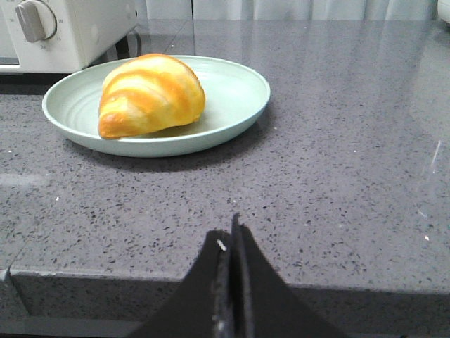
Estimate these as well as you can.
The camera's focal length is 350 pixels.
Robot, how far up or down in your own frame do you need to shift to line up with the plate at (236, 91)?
I'd say 14 millimetres up.
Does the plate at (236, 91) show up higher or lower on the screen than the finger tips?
In the image, the plate at (236, 91) appears higher than the finger tips.
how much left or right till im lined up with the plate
It's 9 millimetres right.
